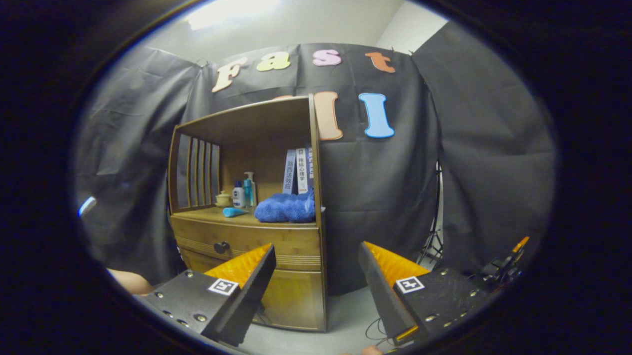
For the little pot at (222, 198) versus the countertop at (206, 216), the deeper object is the little pot.
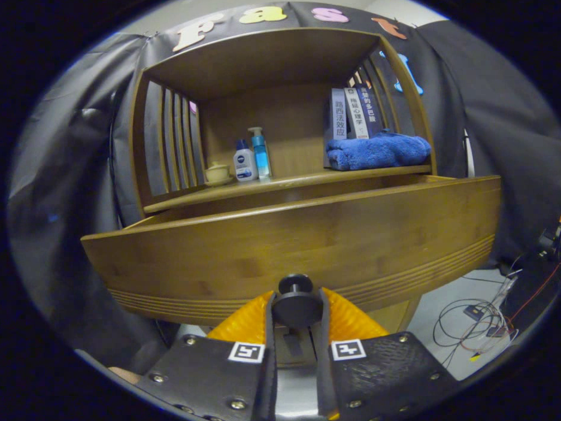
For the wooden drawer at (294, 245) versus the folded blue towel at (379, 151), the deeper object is the folded blue towel.
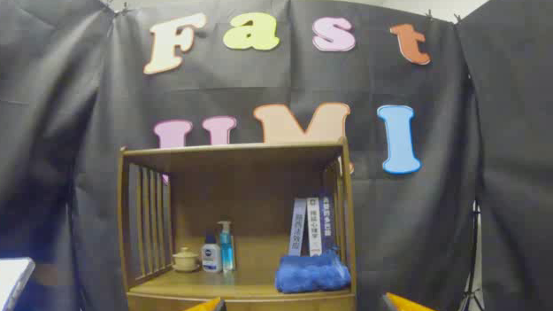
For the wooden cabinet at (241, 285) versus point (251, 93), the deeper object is point (251, 93).
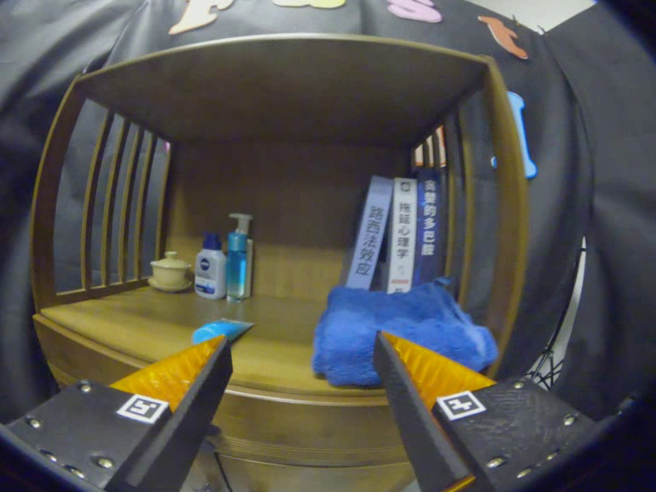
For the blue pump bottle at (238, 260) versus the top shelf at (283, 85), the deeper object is the blue pump bottle.
